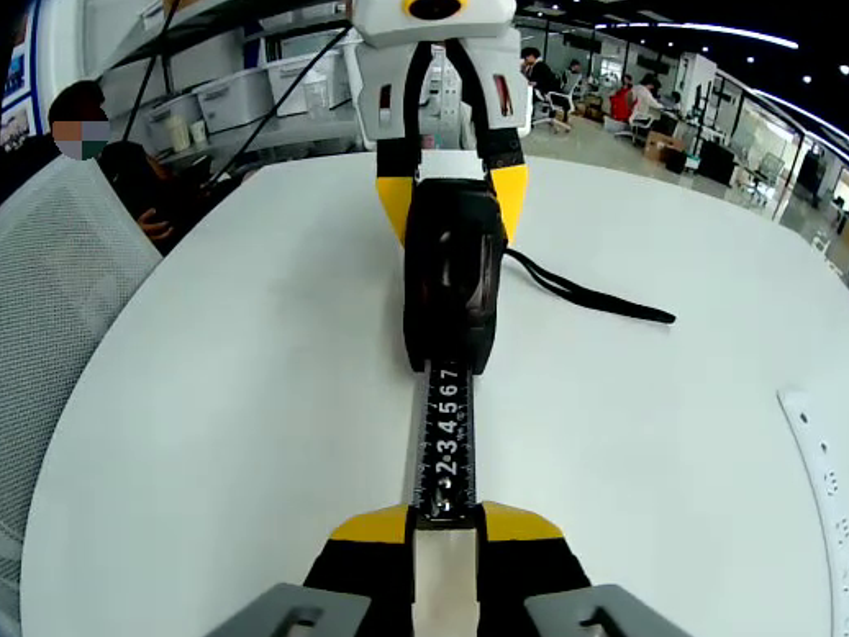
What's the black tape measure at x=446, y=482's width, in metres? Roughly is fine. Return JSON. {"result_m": 0.02}
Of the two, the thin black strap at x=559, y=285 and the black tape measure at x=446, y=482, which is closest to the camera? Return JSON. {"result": "black tape measure"}
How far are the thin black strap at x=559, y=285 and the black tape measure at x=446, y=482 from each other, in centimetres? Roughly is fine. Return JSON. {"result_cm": 17}
